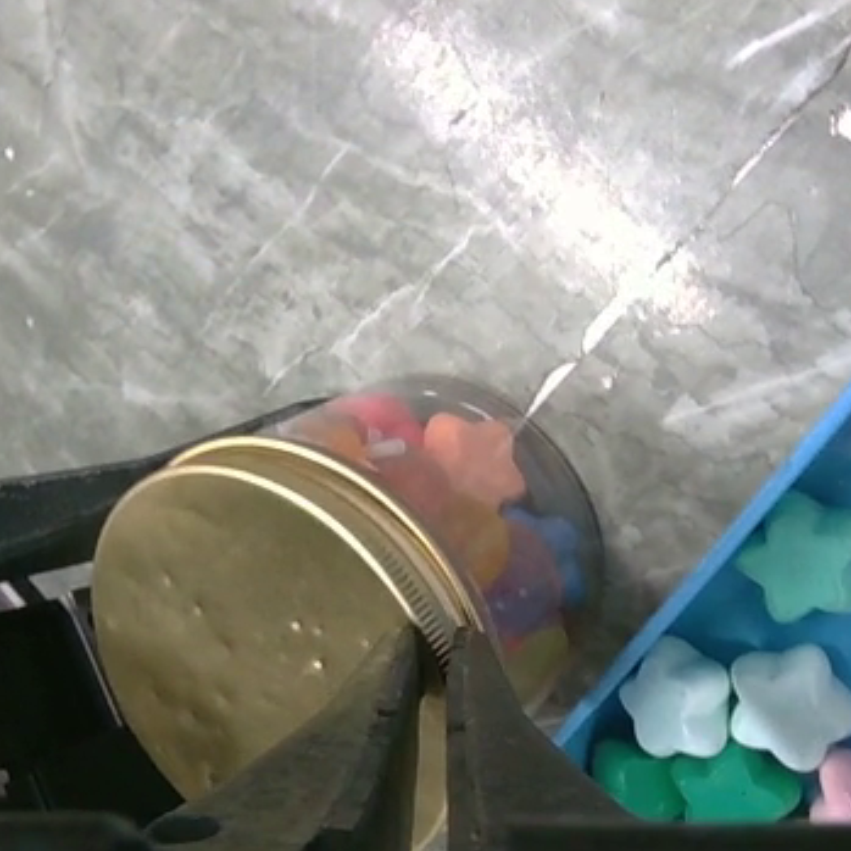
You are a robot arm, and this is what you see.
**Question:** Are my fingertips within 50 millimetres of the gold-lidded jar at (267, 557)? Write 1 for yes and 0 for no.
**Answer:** 1

